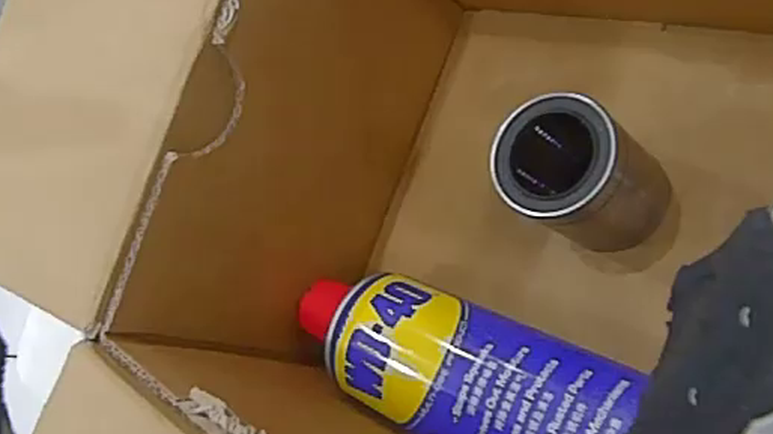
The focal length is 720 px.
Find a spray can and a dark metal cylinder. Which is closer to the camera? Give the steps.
Spray can: at (530, 409), depth ≈ 26.6 cm
Dark metal cylinder: at (570, 167), depth ≈ 29.9 cm
Comparison: 26.6 < 29.9
Closer: spray can
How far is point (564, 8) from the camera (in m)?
0.361
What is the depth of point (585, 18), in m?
0.363
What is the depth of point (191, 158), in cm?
31.3
